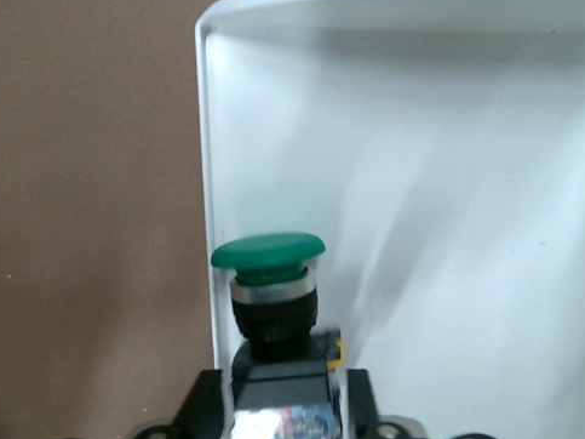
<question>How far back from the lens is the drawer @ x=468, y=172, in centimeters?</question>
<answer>Roughly 19.8 centimeters.</answer>
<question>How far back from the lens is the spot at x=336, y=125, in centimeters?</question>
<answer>Roughly 19.1 centimeters.</answer>
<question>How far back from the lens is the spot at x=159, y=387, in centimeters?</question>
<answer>Roughly 27.9 centimeters.</answer>
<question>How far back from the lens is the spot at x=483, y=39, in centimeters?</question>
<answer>Roughly 18.6 centimeters.</answer>
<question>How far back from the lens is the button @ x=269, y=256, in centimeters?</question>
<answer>Roughly 15.5 centimeters.</answer>
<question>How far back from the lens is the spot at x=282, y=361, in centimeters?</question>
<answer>Roughly 14.9 centimeters.</answer>
